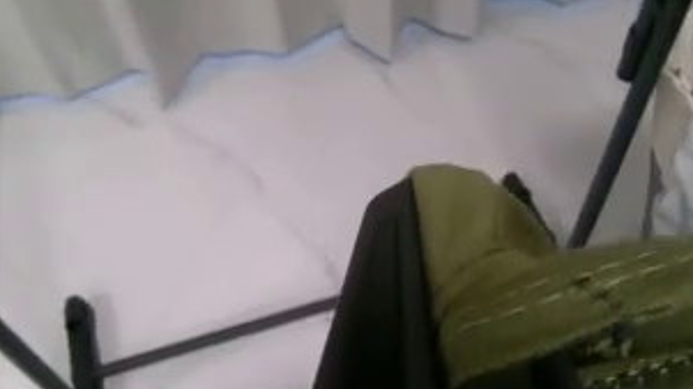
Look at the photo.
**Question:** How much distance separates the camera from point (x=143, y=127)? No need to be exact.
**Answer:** 54 inches.

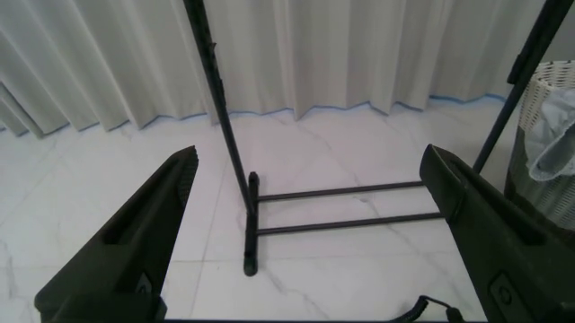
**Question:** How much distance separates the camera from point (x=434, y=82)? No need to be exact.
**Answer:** 53 inches.

